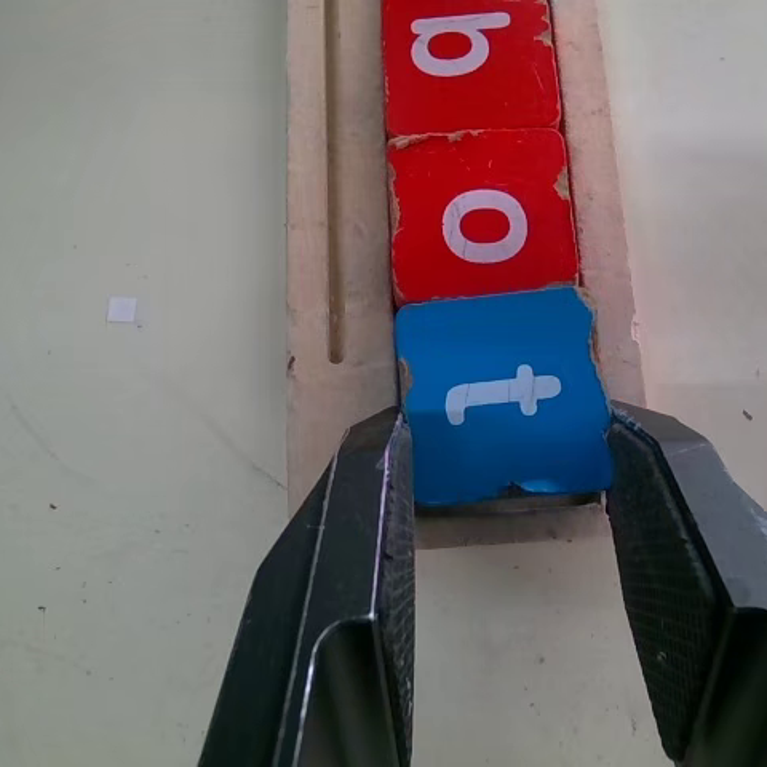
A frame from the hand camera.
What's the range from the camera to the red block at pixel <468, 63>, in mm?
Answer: Roughly 111 millimeters.
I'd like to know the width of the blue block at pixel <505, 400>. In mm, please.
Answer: Just about 29 millimeters.
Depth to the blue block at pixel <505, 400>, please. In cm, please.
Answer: 9.3 centimeters or so.
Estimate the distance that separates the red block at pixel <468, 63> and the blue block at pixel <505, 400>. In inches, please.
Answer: 2.4 inches or so.
